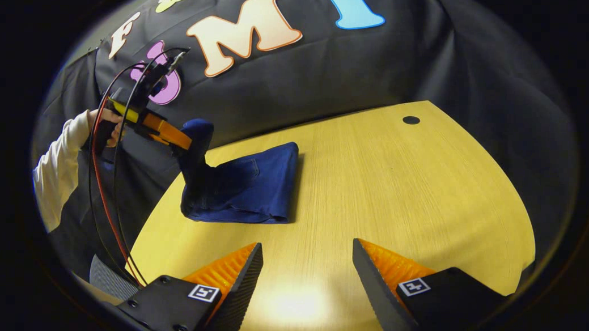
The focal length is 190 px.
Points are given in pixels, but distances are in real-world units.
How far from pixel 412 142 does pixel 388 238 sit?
0.290m

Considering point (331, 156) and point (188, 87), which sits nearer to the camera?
point (331, 156)

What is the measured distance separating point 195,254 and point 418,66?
3.025ft

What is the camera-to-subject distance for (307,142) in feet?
1.882

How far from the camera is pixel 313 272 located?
0.800 feet

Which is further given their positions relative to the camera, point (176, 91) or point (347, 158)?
point (176, 91)

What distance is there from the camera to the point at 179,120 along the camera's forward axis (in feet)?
2.199

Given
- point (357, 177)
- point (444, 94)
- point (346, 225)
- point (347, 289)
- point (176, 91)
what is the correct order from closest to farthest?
point (347, 289) < point (346, 225) < point (357, 177) < point (444, 94) < point (176, 91)

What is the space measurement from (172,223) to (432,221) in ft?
2.345

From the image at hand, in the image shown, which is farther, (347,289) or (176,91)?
(176,91)

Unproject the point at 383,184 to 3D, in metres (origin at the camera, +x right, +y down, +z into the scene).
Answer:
(0.178, 0.043, 0.333)

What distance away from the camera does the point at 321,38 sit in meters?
0.421

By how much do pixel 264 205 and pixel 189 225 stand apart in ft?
0.920

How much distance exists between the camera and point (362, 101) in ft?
1.832

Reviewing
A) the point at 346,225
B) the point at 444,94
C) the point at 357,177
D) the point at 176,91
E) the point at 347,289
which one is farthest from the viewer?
the point at 176,91

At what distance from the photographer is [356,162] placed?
41.6 cm

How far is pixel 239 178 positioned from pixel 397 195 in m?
0.385

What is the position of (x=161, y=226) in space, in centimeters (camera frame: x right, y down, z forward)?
(-50.1, 25.1, 50.6)

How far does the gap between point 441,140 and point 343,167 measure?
278mm

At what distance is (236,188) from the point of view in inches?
18.13

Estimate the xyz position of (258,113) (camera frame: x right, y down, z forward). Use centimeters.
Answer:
(-13.3, -21.9, 64.1)

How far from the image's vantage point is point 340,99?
0.566 meters

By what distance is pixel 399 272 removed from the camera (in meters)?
0.082
